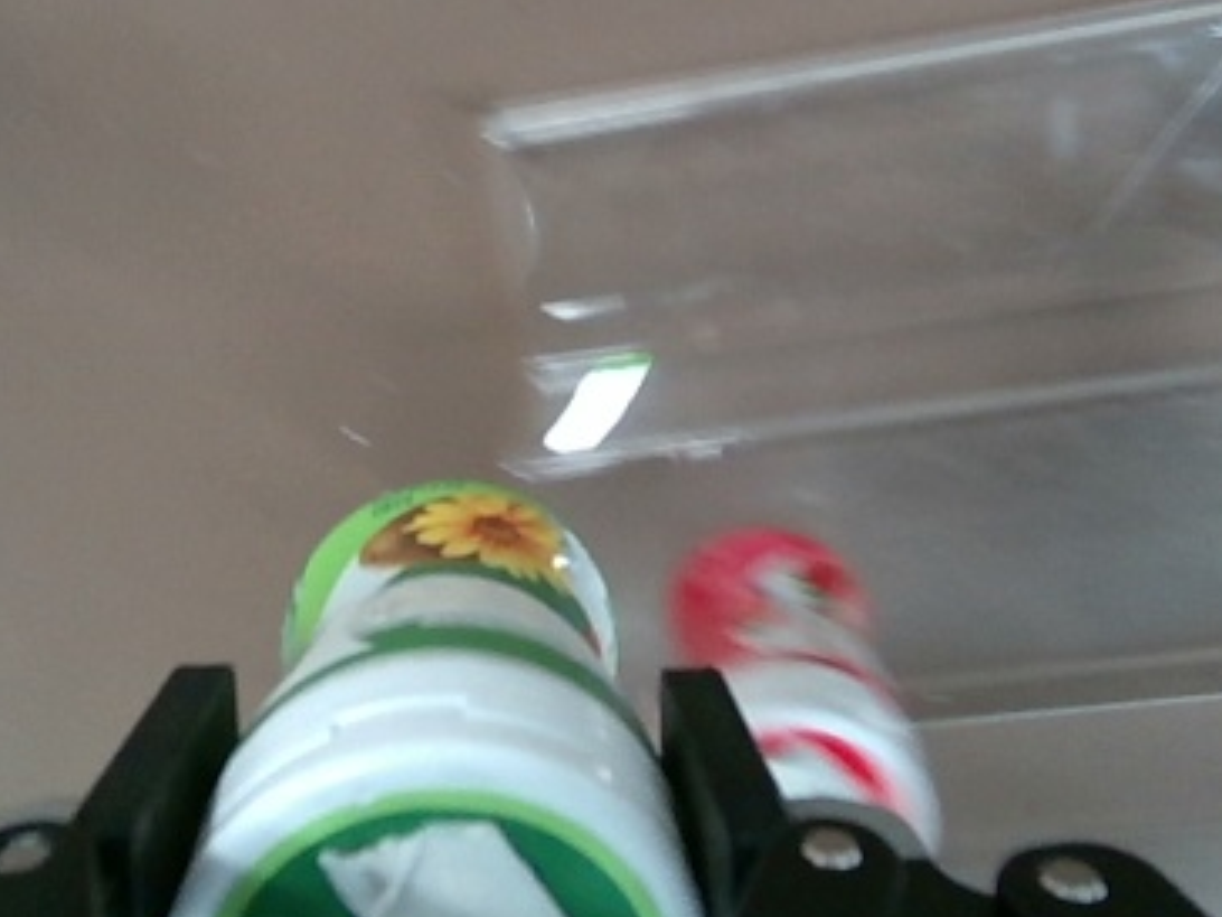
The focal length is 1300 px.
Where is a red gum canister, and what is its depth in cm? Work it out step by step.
Pixel: (770, 609)
Edges: (712, 537), (934, 845)
Apparent size = sqrt((934 - 712)^2 + (845 - 537)^2) = 380 px
Actual size: about 9.3 cm
Depth = focal length * actual size / apparent size = 1300 * 9.3 / 380 = 31.8 cm
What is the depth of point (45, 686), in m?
0.481
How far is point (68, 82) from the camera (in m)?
0.419
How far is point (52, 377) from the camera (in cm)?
44.7
